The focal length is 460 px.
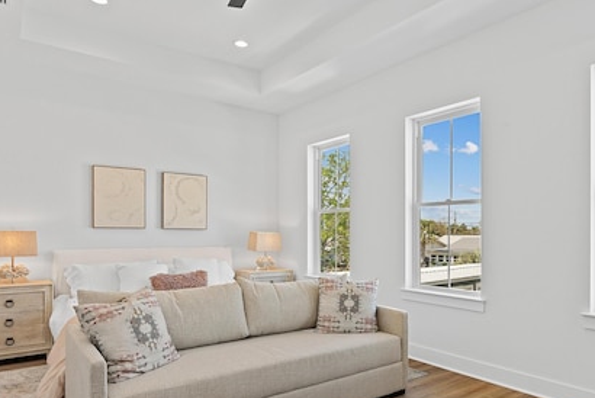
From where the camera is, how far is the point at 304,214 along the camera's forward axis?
5.77 m

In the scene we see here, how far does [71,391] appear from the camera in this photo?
2.41 metres

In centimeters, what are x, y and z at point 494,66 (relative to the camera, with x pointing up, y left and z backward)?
(102, -152, -351)

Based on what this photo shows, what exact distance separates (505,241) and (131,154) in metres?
3.96

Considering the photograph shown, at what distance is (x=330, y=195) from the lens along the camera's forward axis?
18.2ft

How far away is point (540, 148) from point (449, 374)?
1893mm

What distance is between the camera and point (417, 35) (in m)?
3.75

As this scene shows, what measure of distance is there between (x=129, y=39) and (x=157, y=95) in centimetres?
78

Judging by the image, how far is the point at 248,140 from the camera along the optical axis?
6.08m

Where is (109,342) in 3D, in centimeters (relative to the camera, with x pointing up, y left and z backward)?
(-73, 94, -237)

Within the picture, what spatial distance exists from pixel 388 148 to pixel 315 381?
252cm

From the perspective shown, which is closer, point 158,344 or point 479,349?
point 158,344

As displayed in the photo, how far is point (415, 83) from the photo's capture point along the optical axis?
4189 mm

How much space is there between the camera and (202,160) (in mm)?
5721

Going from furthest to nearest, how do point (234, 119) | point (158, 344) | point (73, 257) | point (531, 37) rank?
1. point (234, 119)
2. point (73, 257)
3. point (531, 37)
4. point (158, 344)

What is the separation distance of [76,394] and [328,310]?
1.68 metres

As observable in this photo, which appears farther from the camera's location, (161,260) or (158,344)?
(161,260)

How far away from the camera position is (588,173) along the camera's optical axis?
2871 mm

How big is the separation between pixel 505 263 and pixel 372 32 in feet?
6.94

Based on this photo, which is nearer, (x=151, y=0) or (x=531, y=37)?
(x=531, y=37)

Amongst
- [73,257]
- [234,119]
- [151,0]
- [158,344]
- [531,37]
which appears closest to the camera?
[158,344]

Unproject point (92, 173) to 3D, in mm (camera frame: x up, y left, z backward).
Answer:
(242, 2105, -5054)

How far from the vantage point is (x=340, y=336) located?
10.3 ft
